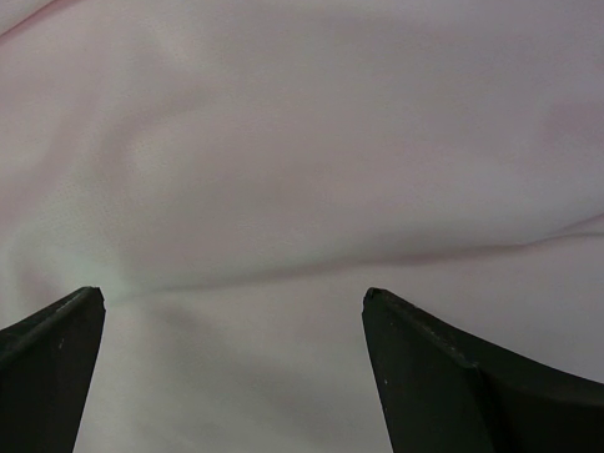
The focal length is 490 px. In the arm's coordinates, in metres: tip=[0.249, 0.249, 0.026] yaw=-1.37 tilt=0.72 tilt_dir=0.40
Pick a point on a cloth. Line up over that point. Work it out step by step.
Cloth: pixel (232, 132)
Where the gripper would land: (244, 279)
Offset right in the picture ~ -0.003 m
Offset up in the picture ~ 0.051 m
Picture right, in the arm's axes = (cos(yaw), sin(yaw)) = (cos(-1.37), sin(-1.37)) = (0.199, -0.980)
Picture up, in the arm's axes = (-sin(yaw), cos(yaw)) = (0.980, 0.199)
Move = offset right * picture right + offset up * picture up = -0.003 * (0.199, -0.980) + 0.051 * (0.980, 0.199) = (0.049, 0.013) m
Target = tip + move = (0.249, 0.249) + (0.049, 0.013) = (0.298, 0.262) m
Length of the move = sqrt(0.049**2 + 0.013**2) = 0.051 m
Already lined up (within 0.02 m)? 0.051 >= 0.02, so no
